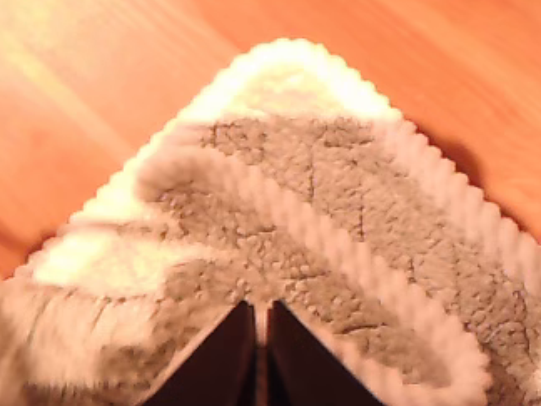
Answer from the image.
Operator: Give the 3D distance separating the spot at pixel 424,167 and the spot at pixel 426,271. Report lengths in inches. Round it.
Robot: 1 inch
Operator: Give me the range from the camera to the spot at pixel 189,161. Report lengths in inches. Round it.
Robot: 9 inches
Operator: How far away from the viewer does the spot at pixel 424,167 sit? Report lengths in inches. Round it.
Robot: 8 inches
